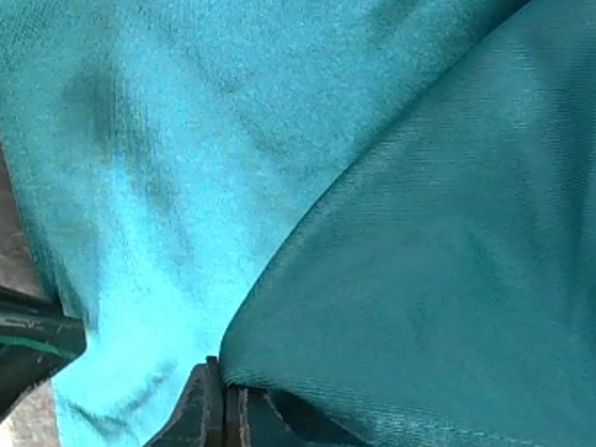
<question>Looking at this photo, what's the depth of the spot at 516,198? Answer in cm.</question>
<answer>16.8 cm.</answer>
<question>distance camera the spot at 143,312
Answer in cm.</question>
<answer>22.7 cm.</answer>
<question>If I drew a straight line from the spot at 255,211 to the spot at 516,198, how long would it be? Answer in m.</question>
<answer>0.073 m.</answer>
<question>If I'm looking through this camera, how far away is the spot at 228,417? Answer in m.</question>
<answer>0.108 m.</answer>
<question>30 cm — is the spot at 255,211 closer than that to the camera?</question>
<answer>Yes.</answer>
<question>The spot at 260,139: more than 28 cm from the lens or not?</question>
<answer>No.</answer>
